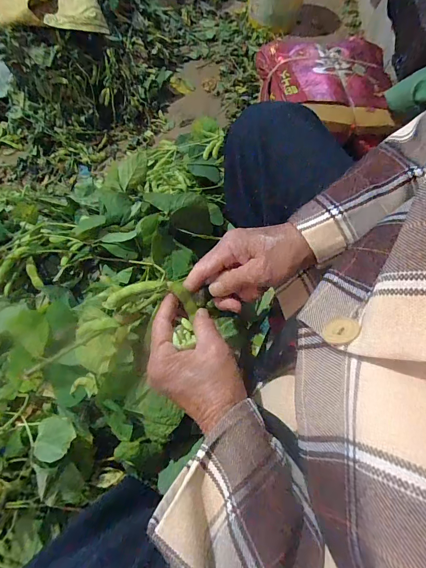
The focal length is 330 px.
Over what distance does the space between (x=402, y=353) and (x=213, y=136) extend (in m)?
0.804

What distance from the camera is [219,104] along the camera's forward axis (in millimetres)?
1118

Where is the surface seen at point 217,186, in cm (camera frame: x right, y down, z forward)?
(0.8, -25.4, 83.5)

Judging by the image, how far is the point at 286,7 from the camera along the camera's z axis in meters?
1.215

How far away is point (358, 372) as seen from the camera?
18.8 centimetres

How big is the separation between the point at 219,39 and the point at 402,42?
633 mm

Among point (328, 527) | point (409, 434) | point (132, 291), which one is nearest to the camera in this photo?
point (409, 434)

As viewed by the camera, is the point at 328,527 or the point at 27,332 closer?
the point at 328,527

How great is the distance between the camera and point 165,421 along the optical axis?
14.01 inches

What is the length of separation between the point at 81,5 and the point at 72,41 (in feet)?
0.309

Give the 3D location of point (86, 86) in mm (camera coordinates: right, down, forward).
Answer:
(-372, -578, 892)

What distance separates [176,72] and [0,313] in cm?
107.3

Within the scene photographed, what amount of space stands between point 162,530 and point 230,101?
3.928 ft

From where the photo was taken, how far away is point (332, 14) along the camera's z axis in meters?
1.360

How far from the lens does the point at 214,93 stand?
1.131m

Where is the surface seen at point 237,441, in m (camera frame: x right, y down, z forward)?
(0.015, 0.109, 0.251)

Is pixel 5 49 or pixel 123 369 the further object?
pixel 5 49

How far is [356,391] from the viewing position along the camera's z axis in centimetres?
18.5

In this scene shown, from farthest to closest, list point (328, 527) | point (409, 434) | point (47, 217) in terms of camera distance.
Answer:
point (47, 217) → point (328, 527) → point (409, 434)

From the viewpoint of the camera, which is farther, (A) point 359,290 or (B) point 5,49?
(B) point 5,49

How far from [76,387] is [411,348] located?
34.3 cm

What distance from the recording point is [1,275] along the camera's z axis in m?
0.403

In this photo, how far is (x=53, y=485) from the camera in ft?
1.198
